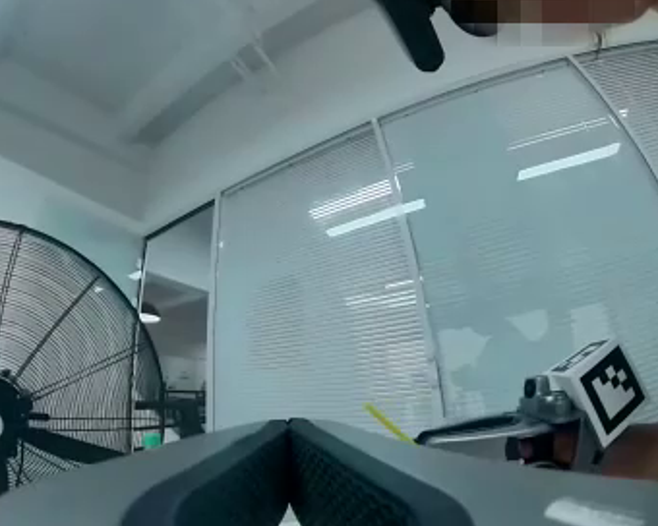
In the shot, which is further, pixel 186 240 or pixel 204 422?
pixel 186 240

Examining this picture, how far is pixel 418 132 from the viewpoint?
1.403 m

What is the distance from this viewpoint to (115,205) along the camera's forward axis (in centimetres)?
208.5

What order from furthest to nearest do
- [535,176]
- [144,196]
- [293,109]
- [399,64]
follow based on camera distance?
[144,196] → [293,109] → [399,64] → [535,176]

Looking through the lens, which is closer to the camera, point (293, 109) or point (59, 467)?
point (59, 467)

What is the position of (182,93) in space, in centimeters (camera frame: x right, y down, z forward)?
(-122.1, -148.8, 214.1)

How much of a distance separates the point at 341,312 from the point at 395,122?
103.4 centimetres

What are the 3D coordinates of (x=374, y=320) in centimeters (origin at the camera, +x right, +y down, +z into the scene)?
(19.1, 23.6, 120.1)

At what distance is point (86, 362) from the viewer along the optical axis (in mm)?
486

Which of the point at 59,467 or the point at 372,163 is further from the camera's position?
the point at 372,163

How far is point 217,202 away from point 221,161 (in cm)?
38.3

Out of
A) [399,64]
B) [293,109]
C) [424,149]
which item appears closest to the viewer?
[424,149]

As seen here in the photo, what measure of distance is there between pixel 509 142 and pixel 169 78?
2.465m

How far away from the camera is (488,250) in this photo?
110.1cm

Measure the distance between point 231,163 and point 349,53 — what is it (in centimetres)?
116.1

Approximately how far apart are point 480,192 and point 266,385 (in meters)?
1.307

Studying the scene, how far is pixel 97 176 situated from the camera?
6.488 feet

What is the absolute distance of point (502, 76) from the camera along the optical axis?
1.304 metres

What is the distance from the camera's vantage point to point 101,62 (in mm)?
1727

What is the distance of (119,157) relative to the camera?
224.3 centimetres

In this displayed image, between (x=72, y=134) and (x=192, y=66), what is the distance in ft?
3.867

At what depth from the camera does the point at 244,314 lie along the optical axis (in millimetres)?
1502

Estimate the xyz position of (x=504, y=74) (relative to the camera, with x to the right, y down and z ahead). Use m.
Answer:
(0.935, -0.986, 1.300)
